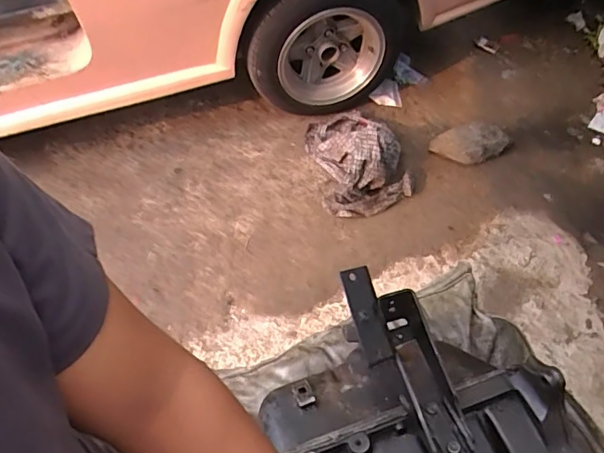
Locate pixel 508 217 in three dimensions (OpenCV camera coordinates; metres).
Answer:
(0.641, -0.027, 1.522)

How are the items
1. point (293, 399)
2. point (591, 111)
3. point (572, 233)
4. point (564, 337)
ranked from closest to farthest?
point (293, 399)
point (564, 337)
point (572, 233)
point (591, 111)

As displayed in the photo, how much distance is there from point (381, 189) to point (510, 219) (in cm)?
41.0

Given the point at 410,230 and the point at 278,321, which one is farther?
the point at 410,230

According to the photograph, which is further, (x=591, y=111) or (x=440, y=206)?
(x=591, y=111)

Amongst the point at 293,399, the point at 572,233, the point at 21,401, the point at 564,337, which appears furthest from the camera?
the point at 572,233

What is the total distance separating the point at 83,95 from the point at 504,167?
1301mm

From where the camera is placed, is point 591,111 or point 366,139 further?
point 591,111

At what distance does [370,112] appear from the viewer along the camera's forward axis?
1.803 meters

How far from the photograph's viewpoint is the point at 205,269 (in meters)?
1.461

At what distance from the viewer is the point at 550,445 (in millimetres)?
547

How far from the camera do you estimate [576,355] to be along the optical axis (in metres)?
1.299

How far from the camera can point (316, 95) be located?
5.360 feet

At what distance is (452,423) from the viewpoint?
0.554 m

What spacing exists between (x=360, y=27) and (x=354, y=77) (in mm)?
181

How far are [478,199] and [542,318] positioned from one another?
399 millimetres

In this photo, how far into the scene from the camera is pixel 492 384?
589 millimetres

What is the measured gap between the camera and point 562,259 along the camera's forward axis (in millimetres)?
1448

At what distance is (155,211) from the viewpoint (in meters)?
1.564

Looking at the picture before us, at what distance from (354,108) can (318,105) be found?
0.570 ft

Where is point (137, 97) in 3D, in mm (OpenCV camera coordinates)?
(-477, -378, 1503)

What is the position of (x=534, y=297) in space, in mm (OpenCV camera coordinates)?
(660, 202, 1389)

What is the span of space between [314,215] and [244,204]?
22.1 cm
